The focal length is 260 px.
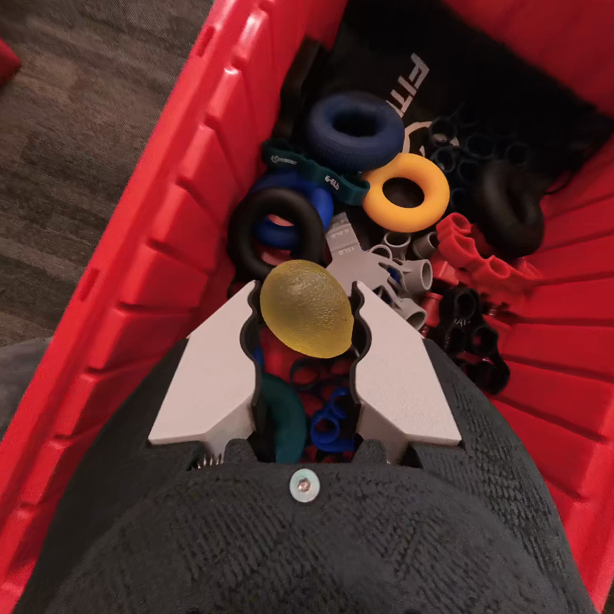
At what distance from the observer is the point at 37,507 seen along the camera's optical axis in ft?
0.375

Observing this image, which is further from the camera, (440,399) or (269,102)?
(269,102)

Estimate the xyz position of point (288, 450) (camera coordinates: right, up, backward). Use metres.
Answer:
(-0.013, -0.098, -0.177)

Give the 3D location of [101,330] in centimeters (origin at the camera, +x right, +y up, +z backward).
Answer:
(-9.3, -1.1, -11.6)

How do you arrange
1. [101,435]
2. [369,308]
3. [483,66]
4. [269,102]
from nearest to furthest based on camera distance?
[101,435] < [369,308] < [269,102] < [483,66]

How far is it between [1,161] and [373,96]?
4.619ft

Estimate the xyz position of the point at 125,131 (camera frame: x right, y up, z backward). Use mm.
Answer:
(-676, 651, -958)

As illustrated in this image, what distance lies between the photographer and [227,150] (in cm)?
14.4

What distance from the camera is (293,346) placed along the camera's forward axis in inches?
5.15

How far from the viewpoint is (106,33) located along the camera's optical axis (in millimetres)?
959

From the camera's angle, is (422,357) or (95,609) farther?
(422,357)

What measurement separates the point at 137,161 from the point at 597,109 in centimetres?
120.9

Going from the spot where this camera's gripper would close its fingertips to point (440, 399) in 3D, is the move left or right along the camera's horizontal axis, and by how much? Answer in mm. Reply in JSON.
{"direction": "right", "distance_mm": 37}

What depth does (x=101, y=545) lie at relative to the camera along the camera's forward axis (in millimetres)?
43

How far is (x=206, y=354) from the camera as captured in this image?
0.284 feet

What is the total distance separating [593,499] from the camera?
0.129m

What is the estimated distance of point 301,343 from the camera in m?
0.128

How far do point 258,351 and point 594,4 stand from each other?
0.958 feet

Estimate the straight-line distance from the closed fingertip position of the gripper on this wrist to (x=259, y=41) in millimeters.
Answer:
123

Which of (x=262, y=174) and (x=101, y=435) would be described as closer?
(x=101, y=435)

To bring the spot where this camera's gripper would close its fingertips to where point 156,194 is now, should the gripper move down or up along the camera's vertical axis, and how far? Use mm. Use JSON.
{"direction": "up", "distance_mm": 37}

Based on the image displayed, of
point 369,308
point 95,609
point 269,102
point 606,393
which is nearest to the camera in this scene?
point 95,609

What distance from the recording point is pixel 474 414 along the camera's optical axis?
0.067 metres

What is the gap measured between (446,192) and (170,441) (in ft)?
0.736

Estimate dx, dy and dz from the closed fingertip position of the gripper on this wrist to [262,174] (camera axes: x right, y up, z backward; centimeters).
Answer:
(-3.6, 9.4, -5.6)

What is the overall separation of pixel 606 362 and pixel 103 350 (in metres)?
0.259

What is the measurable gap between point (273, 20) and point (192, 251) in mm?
127
